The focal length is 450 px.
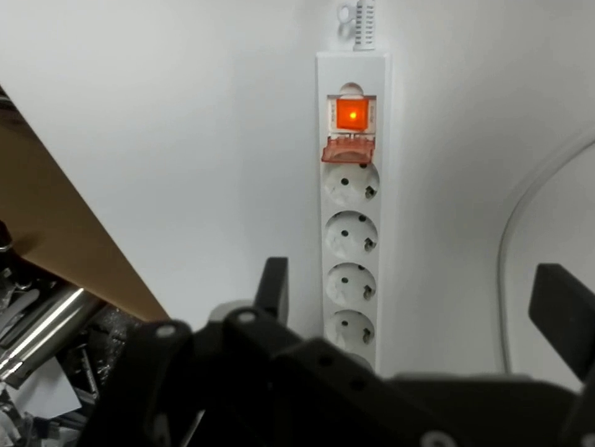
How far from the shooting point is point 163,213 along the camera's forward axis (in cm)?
41.2

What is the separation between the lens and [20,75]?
38.7 centimetres

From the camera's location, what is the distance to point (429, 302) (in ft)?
1.295

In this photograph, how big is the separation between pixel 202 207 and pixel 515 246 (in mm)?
264

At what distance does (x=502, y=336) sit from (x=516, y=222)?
10.9cm

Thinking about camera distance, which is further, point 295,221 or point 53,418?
point 53,418

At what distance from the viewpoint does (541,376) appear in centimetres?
39.6

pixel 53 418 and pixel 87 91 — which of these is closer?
pixel 87 91

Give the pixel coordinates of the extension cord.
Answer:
[351,208]

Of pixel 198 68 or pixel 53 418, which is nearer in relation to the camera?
pixel 198 68

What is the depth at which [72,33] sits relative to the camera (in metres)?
0.364

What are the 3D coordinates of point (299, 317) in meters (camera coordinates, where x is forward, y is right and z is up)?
(0.429, 0.002, -0.089)

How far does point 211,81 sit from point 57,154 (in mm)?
158

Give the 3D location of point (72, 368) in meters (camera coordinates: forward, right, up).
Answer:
(0.908, -0.433, -0.280)

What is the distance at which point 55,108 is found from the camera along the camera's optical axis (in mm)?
393

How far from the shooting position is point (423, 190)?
1.171ft

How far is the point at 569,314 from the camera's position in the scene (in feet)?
0.430
